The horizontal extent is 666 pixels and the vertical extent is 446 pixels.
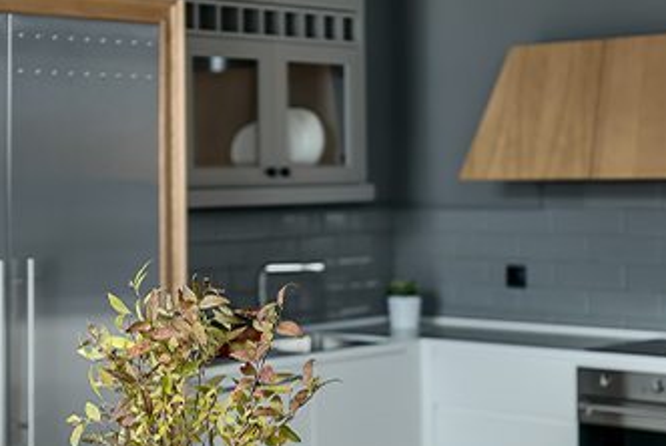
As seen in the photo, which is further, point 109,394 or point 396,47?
point 396,47

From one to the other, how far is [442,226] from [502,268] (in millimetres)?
336

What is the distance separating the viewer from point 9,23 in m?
3.73

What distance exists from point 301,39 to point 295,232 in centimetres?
77

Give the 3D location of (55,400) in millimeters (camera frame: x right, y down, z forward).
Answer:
(-796, 509, 3850)

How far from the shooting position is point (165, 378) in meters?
2.07

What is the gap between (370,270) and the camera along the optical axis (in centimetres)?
577

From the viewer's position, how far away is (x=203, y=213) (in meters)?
5.01

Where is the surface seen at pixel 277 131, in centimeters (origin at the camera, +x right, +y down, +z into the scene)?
(-21, -34, 507)

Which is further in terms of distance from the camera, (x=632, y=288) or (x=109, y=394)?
(x=632, y=288)

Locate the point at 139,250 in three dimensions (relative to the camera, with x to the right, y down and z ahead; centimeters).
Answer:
(-59, 8, 408)

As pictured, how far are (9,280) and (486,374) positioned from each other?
1.91 meters

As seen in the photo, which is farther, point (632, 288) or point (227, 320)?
point (632, 288)

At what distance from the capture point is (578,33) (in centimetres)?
528

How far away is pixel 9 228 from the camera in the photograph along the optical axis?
373 cm

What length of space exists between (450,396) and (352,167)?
0.99 meters

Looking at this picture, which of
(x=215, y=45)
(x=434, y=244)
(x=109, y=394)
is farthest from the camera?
(x=434, y=244)

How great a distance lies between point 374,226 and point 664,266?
1.27 metres

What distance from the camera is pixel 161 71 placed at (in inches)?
164

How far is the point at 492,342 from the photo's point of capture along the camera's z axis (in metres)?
4.98

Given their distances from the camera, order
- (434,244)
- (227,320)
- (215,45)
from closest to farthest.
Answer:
1. (227,320)
2. (215,45)
3. (434,244)

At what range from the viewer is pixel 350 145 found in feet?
17.6

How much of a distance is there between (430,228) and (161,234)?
73.9 inches
